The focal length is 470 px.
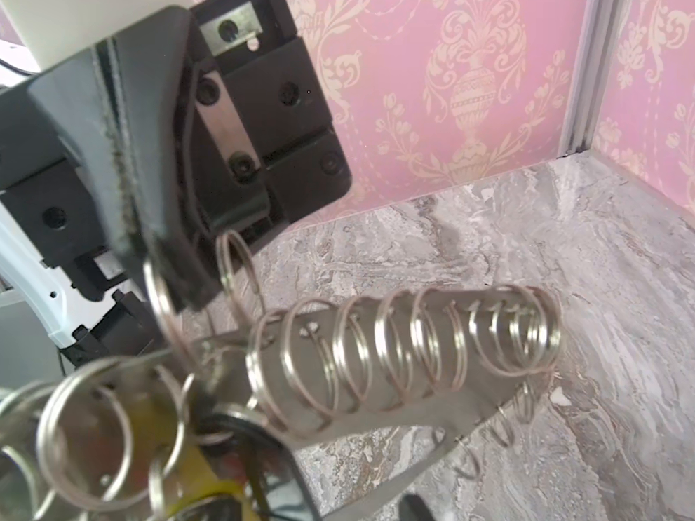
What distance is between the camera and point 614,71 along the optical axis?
0.793 metres

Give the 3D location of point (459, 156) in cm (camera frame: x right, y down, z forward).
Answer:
(19.4, -17.3, 85.4)

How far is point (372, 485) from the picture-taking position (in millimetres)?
455

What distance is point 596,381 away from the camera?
1.703 ft

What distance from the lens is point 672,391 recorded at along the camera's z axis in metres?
0.504

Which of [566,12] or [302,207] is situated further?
[566,12]

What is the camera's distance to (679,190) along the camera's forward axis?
73.5 centimetres

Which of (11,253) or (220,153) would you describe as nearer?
(220,153)

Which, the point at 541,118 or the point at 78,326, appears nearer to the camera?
the point at 78,326

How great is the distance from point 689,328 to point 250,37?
0.595m

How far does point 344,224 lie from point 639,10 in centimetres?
52.4

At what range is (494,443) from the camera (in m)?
0.478

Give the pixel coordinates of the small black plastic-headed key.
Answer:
(288, 491)

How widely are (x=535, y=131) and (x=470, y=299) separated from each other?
850 mm

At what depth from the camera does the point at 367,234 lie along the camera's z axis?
73.3cm

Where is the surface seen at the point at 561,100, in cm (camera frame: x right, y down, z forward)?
(37.0, -26.3, 85.1)

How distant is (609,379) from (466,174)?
0.450 metres

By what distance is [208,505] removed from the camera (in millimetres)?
88
